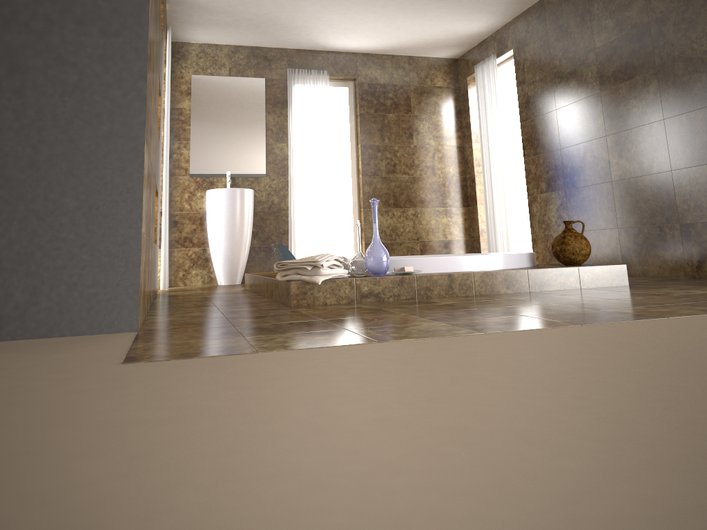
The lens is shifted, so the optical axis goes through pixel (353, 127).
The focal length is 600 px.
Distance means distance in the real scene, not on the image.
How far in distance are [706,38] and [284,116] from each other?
13.2 ft

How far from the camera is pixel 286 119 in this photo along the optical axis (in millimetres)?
6436

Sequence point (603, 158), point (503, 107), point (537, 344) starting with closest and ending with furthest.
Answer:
point (537, 344) → point (603, 158) → point (503, 107)

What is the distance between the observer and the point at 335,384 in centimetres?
115

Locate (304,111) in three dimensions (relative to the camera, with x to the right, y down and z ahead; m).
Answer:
(-0.54, -0.18, 6.47)

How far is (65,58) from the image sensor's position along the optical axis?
7.47 feet

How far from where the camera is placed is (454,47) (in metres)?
6.79

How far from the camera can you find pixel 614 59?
4.60 metres

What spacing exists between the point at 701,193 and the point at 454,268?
1764 millimetres

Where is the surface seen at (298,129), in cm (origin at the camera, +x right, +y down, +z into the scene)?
(-59, 2, 640)

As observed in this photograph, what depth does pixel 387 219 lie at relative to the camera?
6517mm

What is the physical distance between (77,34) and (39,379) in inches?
54.9

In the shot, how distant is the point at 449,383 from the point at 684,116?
352cm

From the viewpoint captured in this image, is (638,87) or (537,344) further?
(638,87)

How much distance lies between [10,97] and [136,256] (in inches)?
29.3

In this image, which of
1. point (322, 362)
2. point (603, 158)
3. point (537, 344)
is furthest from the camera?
point (603, 158)

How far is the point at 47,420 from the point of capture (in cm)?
97

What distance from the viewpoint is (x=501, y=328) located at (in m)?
1.84

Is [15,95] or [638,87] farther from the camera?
[638,87]

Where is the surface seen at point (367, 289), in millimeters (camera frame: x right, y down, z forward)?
(72, 826, 3045)

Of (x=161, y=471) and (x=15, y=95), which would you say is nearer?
(x=161, y=471)

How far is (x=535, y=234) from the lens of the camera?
5557 millimetres

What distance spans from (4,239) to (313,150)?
4.41 m
